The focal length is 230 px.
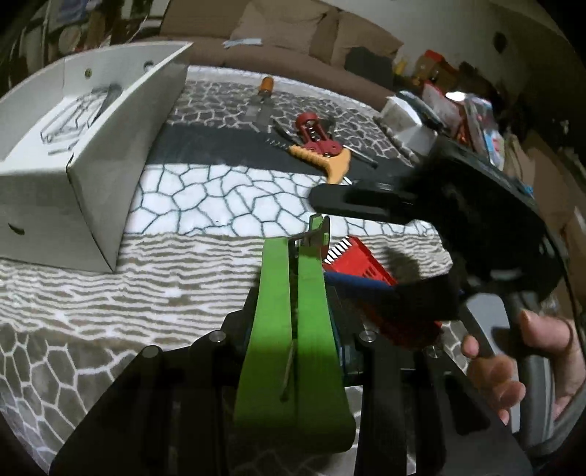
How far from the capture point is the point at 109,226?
0.12 metres

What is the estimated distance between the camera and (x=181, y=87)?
1.033ft

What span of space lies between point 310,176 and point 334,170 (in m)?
0.03

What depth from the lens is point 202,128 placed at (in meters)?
0.28

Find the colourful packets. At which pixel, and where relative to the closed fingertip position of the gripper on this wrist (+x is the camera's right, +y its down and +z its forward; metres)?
(458, 106), offset (0.397, -0.343, 0.229)

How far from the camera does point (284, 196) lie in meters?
0.24

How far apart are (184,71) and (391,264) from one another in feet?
1.50

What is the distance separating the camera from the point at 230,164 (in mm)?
244

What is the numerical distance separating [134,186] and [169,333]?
0.14 meters

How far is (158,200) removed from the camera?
0.18 metres

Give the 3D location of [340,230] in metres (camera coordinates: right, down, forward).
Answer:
(0.052, -0.006, 0.236)

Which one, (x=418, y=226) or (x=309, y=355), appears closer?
(x=309, y=355)

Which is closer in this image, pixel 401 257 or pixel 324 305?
pixel 324 305

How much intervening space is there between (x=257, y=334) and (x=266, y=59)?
46.28 inches

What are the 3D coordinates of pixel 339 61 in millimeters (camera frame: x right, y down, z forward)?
(340, -1242, 1230)

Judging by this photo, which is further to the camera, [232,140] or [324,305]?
[232,140]

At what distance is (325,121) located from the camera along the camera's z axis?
371 mm

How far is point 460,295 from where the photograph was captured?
0.378ft
